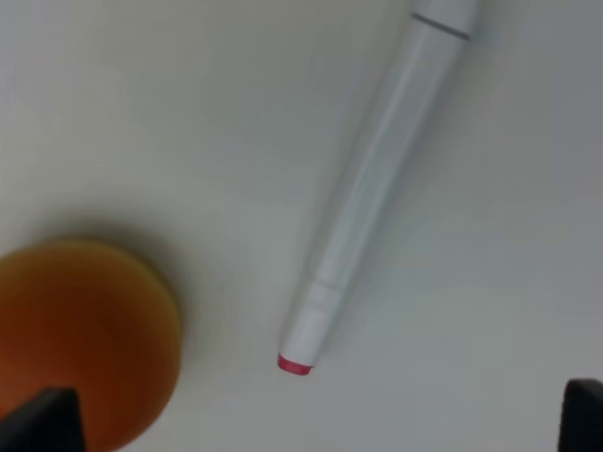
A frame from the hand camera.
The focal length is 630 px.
**Bucketing x into two bins where bin 0 is the left half, which does the peach at pixel (68, 340) fall in, column 0 or column 1?**
column 0

**In the camera image, is it false that the peach at pixel (68, 340) isn't on the marker at pixel (372, 200)'s right?**
no

